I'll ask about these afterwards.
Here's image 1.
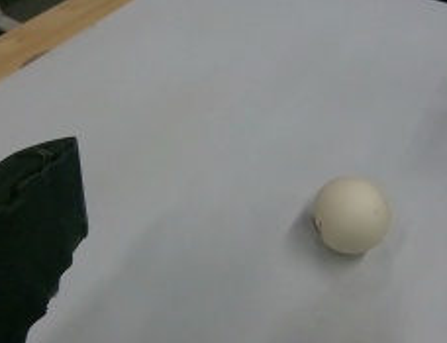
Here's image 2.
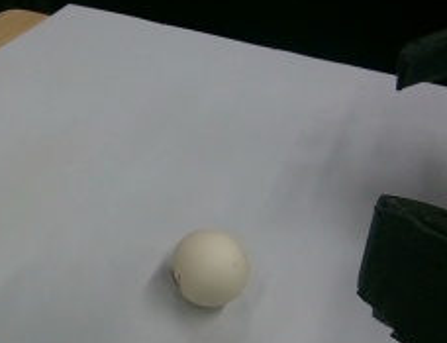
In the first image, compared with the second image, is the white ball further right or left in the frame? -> right
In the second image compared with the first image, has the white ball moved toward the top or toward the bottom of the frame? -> toward the bottom
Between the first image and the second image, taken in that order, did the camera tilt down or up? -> up
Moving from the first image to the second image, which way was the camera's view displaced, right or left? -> right
